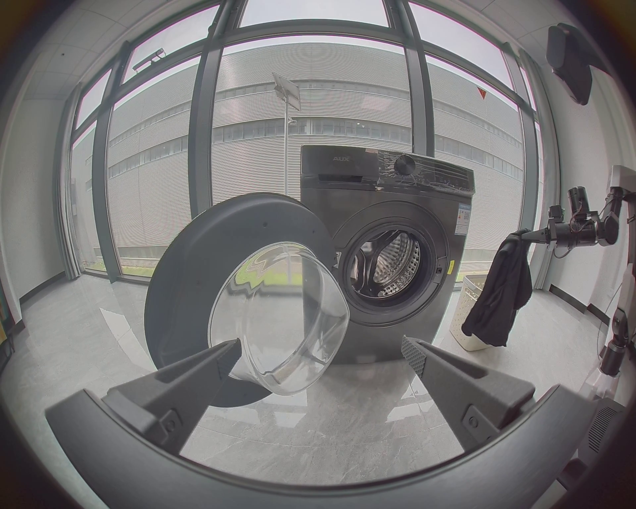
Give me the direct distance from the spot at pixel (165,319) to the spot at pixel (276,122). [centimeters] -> 121.5
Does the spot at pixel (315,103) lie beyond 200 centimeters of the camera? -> No
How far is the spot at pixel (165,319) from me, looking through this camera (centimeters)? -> 15.7
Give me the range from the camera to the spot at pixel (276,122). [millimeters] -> 928
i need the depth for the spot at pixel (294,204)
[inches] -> 11.9
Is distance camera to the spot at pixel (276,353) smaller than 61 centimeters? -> Yes
